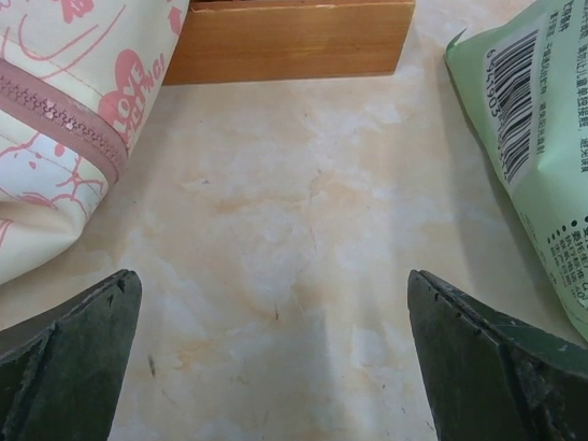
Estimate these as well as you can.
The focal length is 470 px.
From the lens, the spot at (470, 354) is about 10.3 cm away.
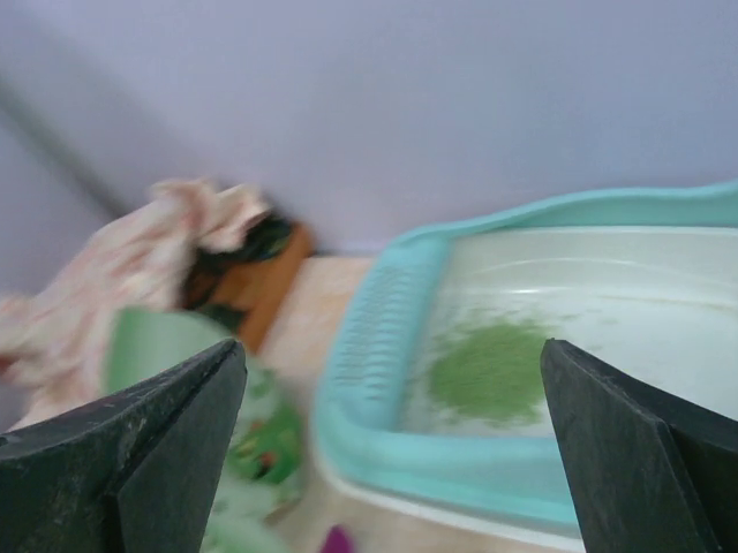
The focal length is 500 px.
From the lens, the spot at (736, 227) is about 46.2 cm away.
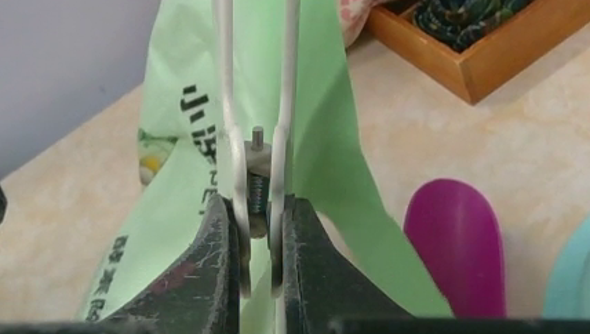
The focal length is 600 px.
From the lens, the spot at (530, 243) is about 37.8 cm away.
